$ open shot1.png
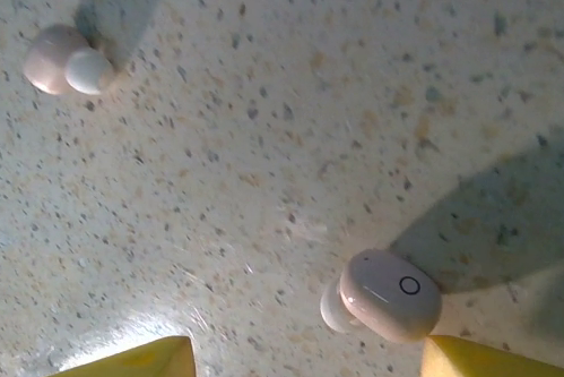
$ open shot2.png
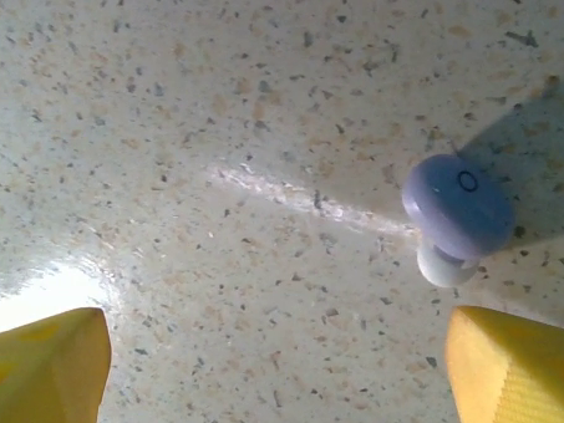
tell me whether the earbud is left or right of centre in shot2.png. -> right
